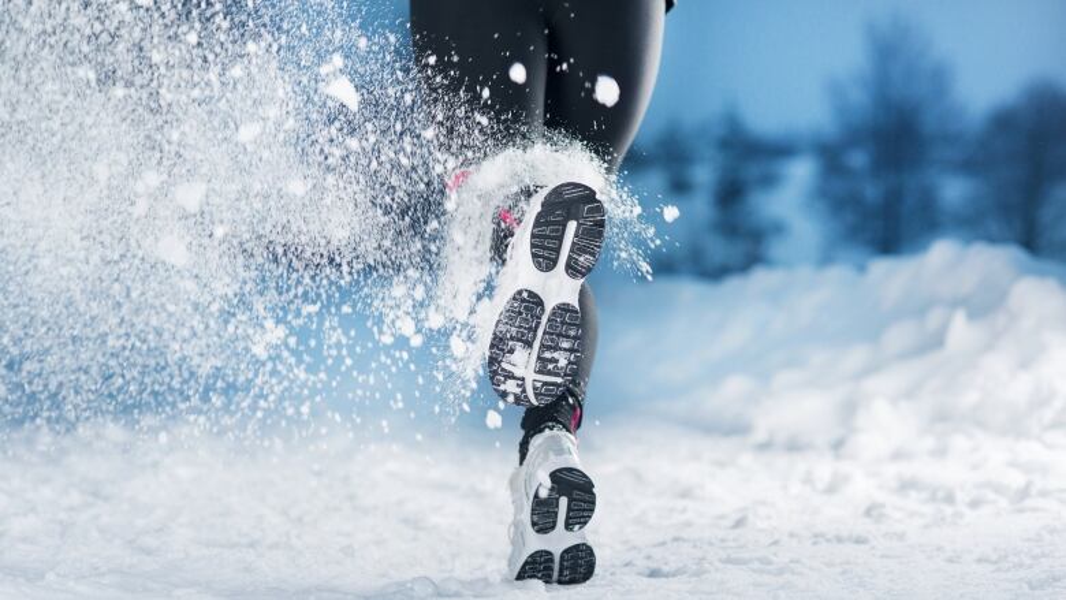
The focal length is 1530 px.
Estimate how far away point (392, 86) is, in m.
2.039
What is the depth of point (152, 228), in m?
2.210
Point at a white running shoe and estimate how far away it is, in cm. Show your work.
Location: (545, 294)
Edge pixels: (518, 403), (570, 182)
Size in pixels = √((570 - 518)² + (403 - 182)²) = 227 px
Actual size ≈ 25.0 cm
Depth = focal length · actual size / size in pixels = 1530 · 25.0 / 227 = 168.5 cm
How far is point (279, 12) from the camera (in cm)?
207.2
